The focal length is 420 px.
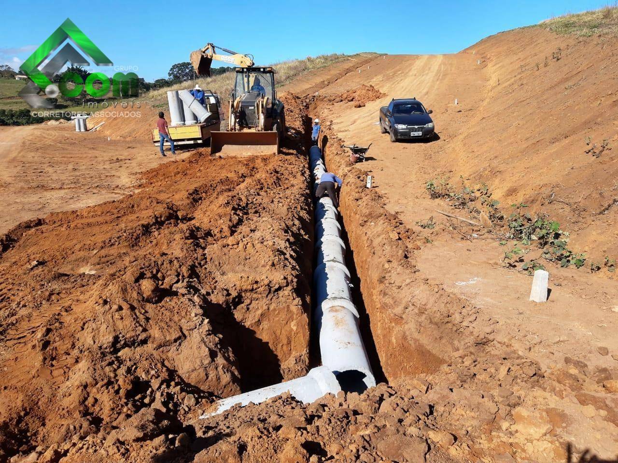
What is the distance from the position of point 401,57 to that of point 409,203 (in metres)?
32.8

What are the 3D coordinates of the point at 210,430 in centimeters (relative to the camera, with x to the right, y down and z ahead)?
(-86, 175, 369)

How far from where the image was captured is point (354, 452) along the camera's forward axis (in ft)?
11.0

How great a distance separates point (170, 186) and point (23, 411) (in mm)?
8082

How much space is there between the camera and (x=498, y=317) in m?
5.59

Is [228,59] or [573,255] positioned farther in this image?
[228,59]

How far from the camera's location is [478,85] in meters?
23.6

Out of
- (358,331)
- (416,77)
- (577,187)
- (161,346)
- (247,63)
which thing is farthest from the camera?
(416,77)

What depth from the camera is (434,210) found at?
32.7 ft

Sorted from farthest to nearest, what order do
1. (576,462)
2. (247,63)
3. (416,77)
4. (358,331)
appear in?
(416,77) > (247,63) > (358,331) > (576,462)

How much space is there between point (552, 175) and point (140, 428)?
9307 mm

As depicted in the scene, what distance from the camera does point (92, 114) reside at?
3123 cm

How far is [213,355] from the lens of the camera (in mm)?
4867

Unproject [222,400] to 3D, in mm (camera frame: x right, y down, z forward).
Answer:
(-896, 1749, 4355)

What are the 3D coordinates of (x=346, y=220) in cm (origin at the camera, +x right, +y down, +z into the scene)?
(101, -31, 1141)

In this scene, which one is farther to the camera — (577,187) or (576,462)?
(577,187)

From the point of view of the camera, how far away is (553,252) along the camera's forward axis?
718cm

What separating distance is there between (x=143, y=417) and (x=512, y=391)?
351 centimetres

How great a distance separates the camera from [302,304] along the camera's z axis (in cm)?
619

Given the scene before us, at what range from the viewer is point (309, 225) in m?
9.34

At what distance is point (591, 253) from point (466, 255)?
1.90 metres

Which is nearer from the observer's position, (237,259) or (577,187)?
(237,259)

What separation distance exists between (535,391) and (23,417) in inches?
188
